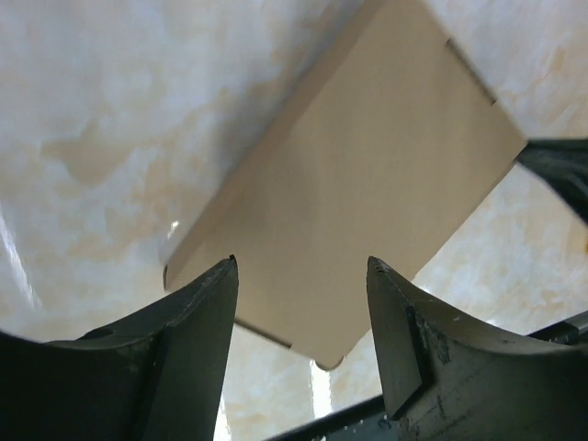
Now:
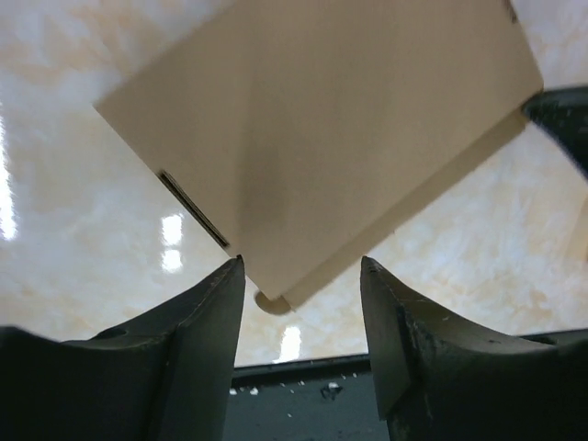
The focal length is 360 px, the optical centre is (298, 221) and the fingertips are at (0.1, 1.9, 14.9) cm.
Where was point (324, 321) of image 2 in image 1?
[369, 367]
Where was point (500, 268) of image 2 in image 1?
[511, 282]
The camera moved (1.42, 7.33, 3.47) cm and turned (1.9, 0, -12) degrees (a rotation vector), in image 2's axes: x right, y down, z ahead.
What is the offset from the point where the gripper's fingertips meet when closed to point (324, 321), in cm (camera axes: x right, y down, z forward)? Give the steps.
In image 1: (369, 367)
Lens distortion: small
With the camera's turn undone = (369, 367) rotated by (-1.9, 0, 12) degrees = (336, 393)
Shift in y = 393 - 321 = 72 px
Pixels from centre = 393 - 221 = 172 px
Depth = (focal length × move down - pixels from centre × move ahead) / shift = (360 × 7.33 - 172 × 3.47) / 72 = (2638.8 - 596.84) / 72 = 2041.96 / 72 = 28.4 cm
Right of the camera = (x - centre x) × depth / focal length = (324 - 298) × 28.4 / 360 = 2.1 cm
Down from the camera = (y - centre y) × depth / focal length = (321 - 221) × 28.4 / 360 = 7.9 cm
From the fingertips = (right, down, depth) - fingertips = (2.1, 7.9, 28.4) - (0.1, 1.9, 14.9) = (2.0, 6.0, 13.5) cm
Would closing now pinch that exact spot? no
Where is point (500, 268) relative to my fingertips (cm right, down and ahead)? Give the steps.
In image 1: (511, 282)
Lens distortion: small
With the camera's turn undone = (511, 282) rotated by (-1.9, 0, 12) degrees = (494, 338)
Shift in y = 338 - 268 = 70 px
Pixels from centre = 338 - 221 = 117 px
Depth = (focal length × move down - pixels from centre × move ahead) / shift = (360 × 7.33 - 117 × 3.47) / 70 = (2638.8 - 405.99) / 70 = 2232.81 / 70 = 31.9 cm
Right of the camera ≈ 18.1 cm
Down from the camera ≈ 4.3 cm
From the fingertips = (right, down, depth) - fingertips = (18.1, 4.3, 31.9) - (0.1, 1.9, 14.9) = (18.0, 2.4, 17.0) cm
Would closing now pinch that exact spot? no
